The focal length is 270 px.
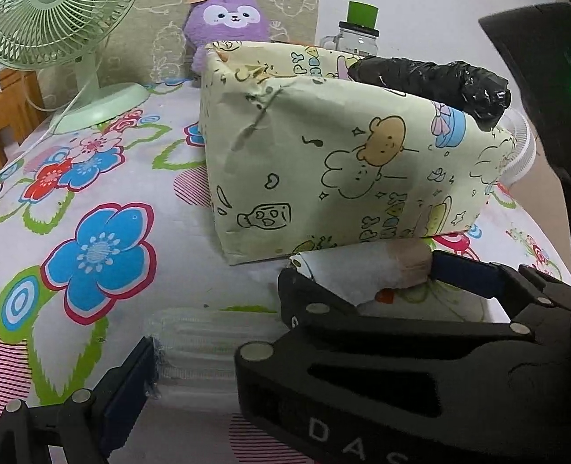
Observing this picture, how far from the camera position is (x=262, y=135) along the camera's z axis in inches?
3.37

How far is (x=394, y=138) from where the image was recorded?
10.0 cm

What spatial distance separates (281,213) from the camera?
0.382 ft

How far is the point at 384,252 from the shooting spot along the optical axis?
14.2 cm

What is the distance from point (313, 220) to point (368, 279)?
0.04 m

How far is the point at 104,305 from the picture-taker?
0.379ft

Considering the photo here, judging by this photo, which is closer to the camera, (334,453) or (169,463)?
(334,453)

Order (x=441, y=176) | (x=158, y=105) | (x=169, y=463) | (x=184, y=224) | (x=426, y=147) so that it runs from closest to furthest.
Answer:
1. (x=169, y=463)
2. (x=426, y=147)
3. (x=441, y=176)
4. (x=184, y=224)
5. (x=158, y=105)

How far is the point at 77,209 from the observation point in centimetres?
16.4

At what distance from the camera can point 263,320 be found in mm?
115

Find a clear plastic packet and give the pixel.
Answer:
[207, 346]

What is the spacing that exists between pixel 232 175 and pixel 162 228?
0.09 metres

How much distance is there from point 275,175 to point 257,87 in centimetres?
3.5

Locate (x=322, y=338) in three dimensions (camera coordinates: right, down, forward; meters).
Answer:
(0.010, 0.027, 0.065)

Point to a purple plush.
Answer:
(229, 16)

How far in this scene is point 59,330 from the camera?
99 mm

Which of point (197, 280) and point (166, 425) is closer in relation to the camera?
point (166, 425)

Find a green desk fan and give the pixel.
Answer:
(58, 12)

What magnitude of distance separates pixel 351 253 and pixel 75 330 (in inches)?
5.95

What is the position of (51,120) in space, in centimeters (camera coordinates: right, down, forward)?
(-35.8, -19.5, 28.0)

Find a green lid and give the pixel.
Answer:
(363, 14)
